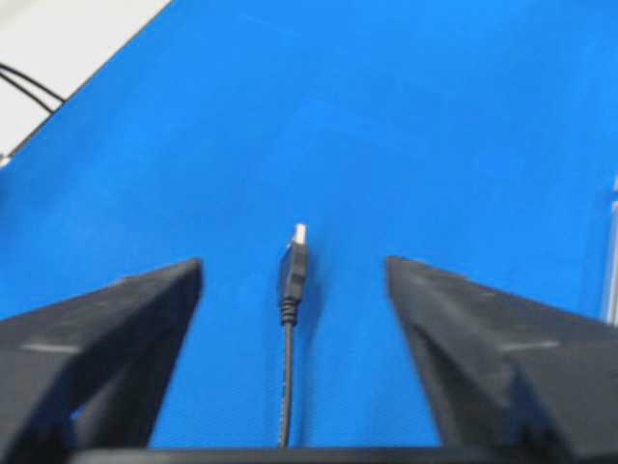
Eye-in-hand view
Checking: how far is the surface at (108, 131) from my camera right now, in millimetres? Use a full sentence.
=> The camera is separated from the surface at (108, 131) by 321 millimetres.
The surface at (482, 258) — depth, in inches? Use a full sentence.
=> The surface at (482, 258) lies at roughly 11.4 inches from the camera.
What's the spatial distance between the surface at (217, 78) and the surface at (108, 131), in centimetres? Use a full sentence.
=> The direct distance between the surface at (217, 78) and the surface at (108, 131) works out to 7.0 centimetres.
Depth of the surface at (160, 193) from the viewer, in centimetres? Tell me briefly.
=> The surface at (160, 193) sits 29.8 centimetres from the camera.
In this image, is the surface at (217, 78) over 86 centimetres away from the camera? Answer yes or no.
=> No
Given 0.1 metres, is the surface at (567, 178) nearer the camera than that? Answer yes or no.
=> No
